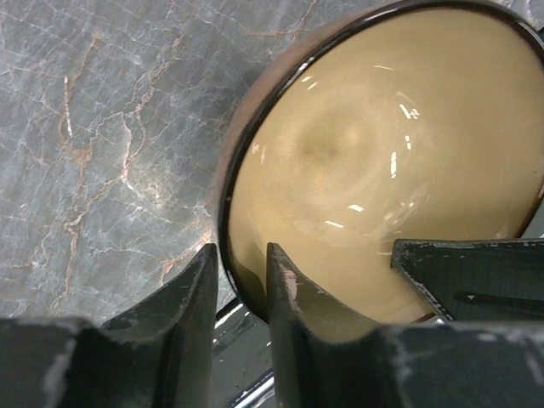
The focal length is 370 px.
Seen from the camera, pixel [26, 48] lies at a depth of 19 cm.
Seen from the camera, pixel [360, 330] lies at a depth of 7 cm.
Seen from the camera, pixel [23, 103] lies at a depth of 20 cm.
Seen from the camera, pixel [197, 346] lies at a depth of 9 cm.
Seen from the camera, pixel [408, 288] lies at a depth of 18 cm.
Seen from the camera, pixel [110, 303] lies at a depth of 24 cm.
